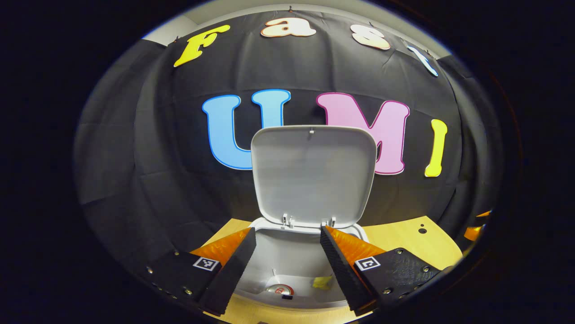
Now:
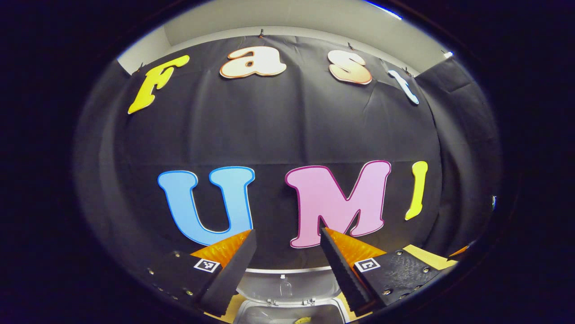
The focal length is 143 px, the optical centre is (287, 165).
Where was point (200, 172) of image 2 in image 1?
[244, 95]
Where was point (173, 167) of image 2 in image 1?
[219, 94]
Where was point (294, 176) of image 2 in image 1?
[323, 98]
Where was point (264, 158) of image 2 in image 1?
[299, 85]
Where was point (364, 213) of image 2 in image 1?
[385, 147]
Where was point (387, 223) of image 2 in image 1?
[407, 171]
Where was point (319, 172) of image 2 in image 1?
[345, 98]
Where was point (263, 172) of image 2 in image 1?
[297, 96]
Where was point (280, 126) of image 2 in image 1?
[313, 65]
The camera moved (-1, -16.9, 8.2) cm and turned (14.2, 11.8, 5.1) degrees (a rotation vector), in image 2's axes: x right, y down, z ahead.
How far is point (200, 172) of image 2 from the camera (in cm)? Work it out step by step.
Match in image 1: (244, 95)
Lens distortion: too large to triangulate
Depth ≈ 35.7 cm
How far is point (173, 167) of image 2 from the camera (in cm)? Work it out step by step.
Match in image 1: (219, 94)
Lens distortion: too large to triangulate
Depth ≈ 34.2 cm
